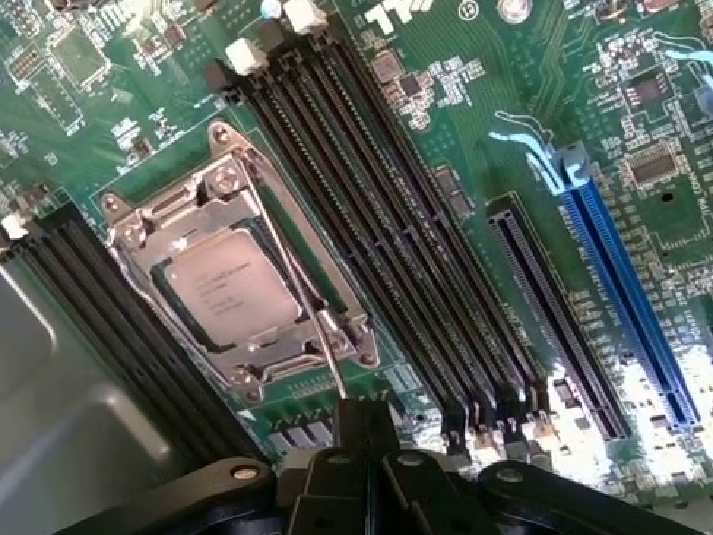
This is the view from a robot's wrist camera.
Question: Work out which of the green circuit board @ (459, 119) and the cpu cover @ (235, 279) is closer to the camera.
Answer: the green circuit board

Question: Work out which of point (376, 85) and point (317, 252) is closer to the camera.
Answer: point (376, 85)

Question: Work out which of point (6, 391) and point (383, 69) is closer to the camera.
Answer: point (383, 69)

